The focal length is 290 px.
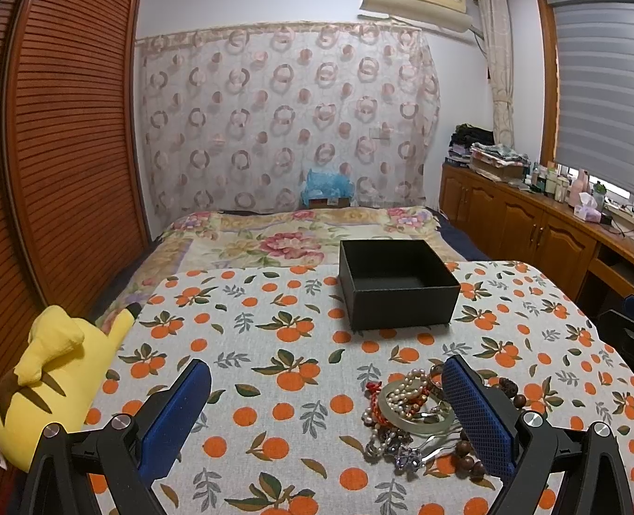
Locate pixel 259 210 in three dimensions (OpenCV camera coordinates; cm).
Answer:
(-45.5, -37.2, 221.6)

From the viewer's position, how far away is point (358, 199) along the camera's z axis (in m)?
2.25

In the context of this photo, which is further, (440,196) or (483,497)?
(440,196)

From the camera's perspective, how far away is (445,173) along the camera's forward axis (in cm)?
218.1

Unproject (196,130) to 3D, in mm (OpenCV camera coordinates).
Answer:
(-897, -960, 1872)

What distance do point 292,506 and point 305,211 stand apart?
144.0 centimetres

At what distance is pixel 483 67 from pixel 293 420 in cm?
279.4

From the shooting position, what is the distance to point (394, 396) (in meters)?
0.23

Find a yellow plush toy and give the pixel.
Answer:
[52, 373]

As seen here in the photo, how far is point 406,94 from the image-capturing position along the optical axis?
189.8 cm

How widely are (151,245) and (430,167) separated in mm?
2113

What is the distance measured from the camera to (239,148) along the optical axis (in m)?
1.99

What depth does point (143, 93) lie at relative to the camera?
1654 mm

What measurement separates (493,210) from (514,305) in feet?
5.20

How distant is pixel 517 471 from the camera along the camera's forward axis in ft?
0.13

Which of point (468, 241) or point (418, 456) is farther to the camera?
point (468, 241)

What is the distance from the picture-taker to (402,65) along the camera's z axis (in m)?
1.79

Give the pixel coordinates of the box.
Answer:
(398, 284)

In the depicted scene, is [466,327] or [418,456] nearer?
[418,456]
